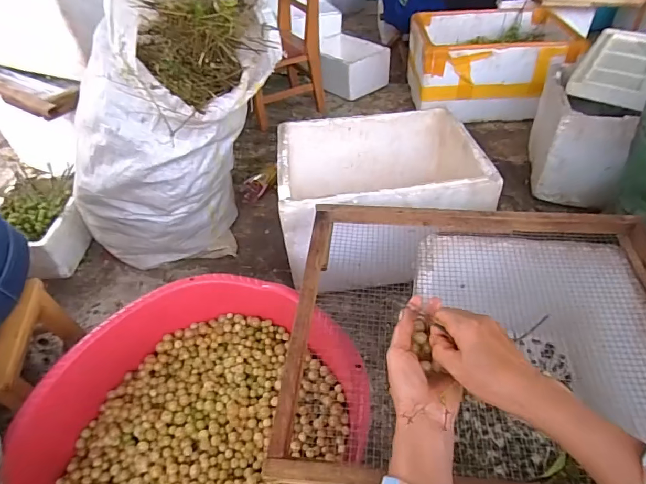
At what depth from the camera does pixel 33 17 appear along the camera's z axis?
1273 mm

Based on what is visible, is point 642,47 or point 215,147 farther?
point 642,47

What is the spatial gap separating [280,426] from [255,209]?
0.879 m

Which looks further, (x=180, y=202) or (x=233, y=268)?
(x=233, y=268)

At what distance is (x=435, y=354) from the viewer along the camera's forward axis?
0.402 meters

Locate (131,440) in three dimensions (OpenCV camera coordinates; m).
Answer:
(-0.291, 0.305, 0.655)

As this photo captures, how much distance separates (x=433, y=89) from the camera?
153.6cm

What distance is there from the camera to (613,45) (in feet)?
4.261

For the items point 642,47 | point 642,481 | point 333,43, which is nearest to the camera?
point 642,481

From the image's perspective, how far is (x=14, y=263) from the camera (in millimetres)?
778

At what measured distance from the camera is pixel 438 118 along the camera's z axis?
1.106m

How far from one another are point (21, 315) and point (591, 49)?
1694 mm

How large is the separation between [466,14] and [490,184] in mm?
1206

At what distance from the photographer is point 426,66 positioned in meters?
1.478

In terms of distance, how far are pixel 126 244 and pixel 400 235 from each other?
70.4cm

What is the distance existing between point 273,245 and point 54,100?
68.6cm

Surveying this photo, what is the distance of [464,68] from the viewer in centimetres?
150.2

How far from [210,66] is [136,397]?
2.128 feet

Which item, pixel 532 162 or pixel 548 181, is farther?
pixel 532 162

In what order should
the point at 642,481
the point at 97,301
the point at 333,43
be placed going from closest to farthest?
the point at 642,481 → the point at 97,301 → the point at 333,43

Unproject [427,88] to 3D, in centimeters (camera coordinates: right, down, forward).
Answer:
(39.5, -57.7, 154.1)

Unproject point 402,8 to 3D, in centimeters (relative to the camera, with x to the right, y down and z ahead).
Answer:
(35.5, -104.0, 182.7)

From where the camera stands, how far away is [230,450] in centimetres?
64.3
